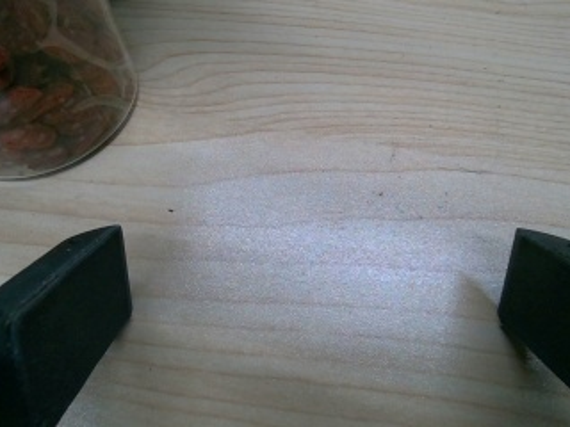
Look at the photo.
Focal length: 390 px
* **point column 542, row 50 distance from point column 442, row 360 (cm):** 16.2
* **d(point column 214, row 271, point column 257, row 324) (cm):** 2.4
* **closer to camera (point column 168, row 155 vs point column 257, row 324):** point column 257, row 324
* **point column 481, row 207 depth from viewpoint (cm):** 14.8
* **point column 132, row 162 distance from lens (cm):** 15.6
* **viewer distance to point column 442, row 360 (cm):** 12.1
* **nearest to cam (point column 214, row 271|point column 542, row 50):** point column 214, row 271
* **point column 168, row 155 → point column 132, row 162 length (cm):** 1.5
